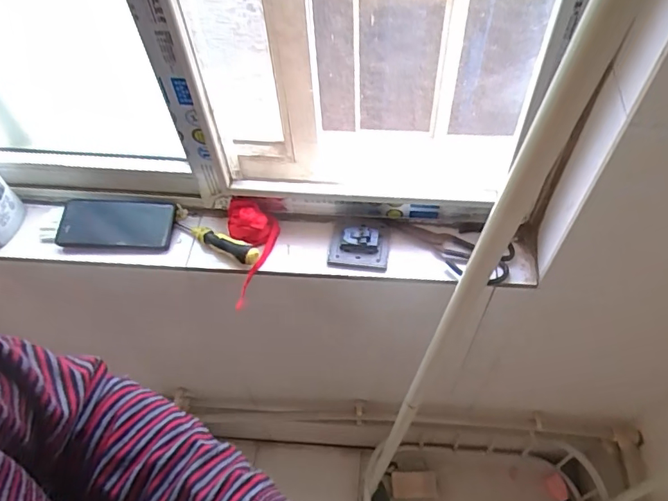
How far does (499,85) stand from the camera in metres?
0.574

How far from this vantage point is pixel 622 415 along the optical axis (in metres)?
1.020

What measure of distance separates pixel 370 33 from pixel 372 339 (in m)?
0.582

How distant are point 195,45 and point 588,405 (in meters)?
0.997

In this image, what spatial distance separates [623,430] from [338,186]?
2.741 feet

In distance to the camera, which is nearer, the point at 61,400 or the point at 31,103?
the point at 61,400

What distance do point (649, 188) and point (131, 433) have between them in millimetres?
592

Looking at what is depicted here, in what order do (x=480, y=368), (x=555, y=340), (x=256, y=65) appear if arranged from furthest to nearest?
(x=480, y=368)
(x=555, y=340)
(x=256, y=65)

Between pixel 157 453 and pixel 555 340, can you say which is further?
pixel 555 340

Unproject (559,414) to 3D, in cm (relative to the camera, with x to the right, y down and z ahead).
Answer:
(49.4, 35.9, 107.2)

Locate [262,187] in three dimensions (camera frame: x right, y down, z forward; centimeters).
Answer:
(-10.5, -9.4, 74.8)

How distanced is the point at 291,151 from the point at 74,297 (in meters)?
0.466

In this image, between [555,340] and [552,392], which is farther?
[552,392]

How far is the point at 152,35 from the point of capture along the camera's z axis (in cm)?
55.2

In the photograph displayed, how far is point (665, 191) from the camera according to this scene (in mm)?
583

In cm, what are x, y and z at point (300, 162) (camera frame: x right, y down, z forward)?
(-5.0, -13.5, 77.0)

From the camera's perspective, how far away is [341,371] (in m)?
1.057

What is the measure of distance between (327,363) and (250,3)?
2.265 ft

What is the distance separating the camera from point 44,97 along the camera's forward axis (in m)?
0.730

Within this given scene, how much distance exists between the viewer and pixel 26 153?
0.778 m

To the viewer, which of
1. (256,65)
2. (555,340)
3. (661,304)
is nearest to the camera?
(256,65)

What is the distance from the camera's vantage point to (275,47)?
0.619 metres

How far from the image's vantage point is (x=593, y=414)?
3.431 feet
